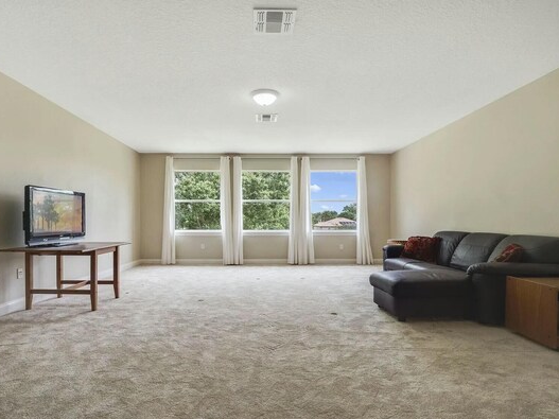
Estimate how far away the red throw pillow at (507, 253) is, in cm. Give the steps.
Edges: (496, 257), (522, 257)
Actual size ≈ 26.9 cm
Size in the image = 522 - 496 = 26 px
Focal length ≈ 330 px
Depth = focal length × actual size / size in the image = 330 × 26.9 / 26 = 341.4 cm
